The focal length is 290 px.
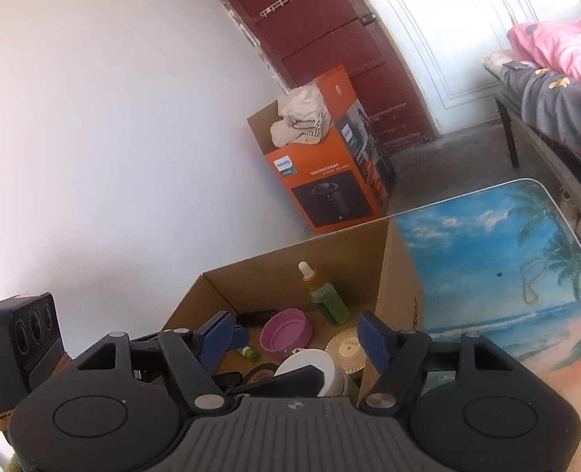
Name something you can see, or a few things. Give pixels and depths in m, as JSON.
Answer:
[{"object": "orange appliance carton", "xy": [329, 179], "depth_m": 1.336}, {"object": "red door", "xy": [337, 46], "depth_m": 1.573}]

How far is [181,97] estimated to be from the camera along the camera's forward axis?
1.170 m

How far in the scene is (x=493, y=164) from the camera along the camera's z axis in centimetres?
116.8

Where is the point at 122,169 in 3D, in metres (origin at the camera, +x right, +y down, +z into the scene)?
(-0.595, -0.238, 0.901)

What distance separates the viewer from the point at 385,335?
0.095 metres

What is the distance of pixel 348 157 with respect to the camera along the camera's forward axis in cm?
121.8

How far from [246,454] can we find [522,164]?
4.931 ft

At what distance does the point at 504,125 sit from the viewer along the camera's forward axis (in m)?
0.966

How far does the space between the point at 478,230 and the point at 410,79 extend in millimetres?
1626

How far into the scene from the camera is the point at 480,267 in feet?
0.957

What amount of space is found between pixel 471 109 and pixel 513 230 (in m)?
1.679

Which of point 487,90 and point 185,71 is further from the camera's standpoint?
point 487,90

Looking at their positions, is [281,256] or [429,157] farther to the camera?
[429,157]

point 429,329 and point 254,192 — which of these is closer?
point 429,329

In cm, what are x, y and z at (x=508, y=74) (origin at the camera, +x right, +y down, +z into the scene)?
(60.4, -46.1, 55.3)

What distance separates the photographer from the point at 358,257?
0.315 metres

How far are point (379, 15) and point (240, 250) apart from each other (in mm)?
1586

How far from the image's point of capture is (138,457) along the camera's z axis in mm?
35
